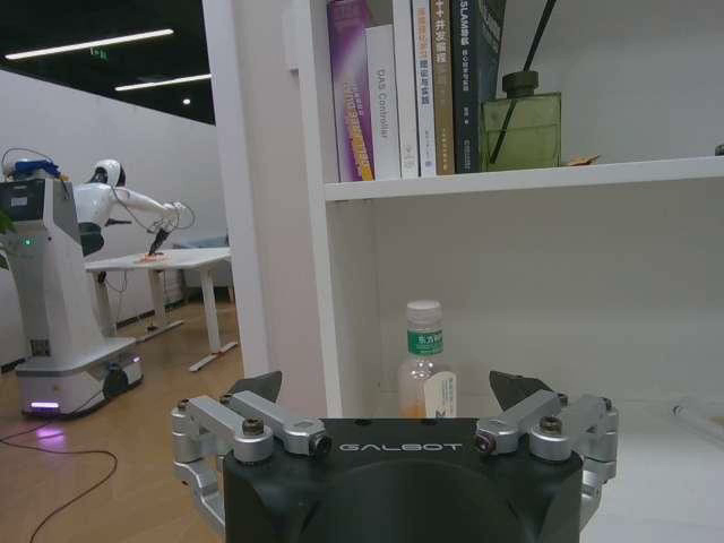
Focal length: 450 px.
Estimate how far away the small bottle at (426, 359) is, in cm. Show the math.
Physical size ≈ 4.1 cm
Edges: (407, 357), (442, 362)
Size in pixels = sqrt((442 - 407)^2 + (362 - 357)^2) = 35 px
Depth = focal length * physical size / size in pixels = 450 * 4.1 / 35 = 52.7 cm
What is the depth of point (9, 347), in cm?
326.3
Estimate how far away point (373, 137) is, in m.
0.51
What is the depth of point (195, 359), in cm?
327.5
